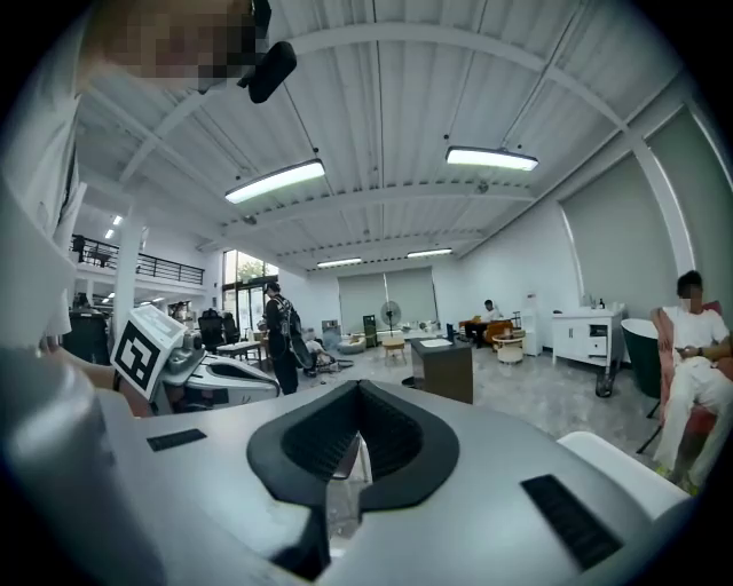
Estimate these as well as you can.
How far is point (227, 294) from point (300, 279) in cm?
Close to 390 cm.
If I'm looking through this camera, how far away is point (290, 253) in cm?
It's about 427 cm away.
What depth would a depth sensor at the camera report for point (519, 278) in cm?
About 294 cm.
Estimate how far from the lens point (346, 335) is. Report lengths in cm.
550 cm or so.
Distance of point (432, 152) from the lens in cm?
About 159 cm.
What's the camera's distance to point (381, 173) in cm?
Point (381, 173) sits about 193 cm away.
